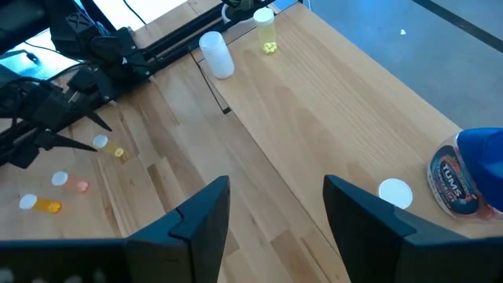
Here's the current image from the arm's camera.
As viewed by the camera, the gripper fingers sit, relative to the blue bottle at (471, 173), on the left.
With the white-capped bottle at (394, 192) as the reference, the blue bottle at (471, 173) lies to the right in the picture.
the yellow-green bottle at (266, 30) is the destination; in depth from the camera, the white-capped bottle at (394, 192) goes farther
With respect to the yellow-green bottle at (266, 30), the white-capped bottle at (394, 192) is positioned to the right in the frame.
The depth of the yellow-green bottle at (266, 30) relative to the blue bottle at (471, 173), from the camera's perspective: farther.
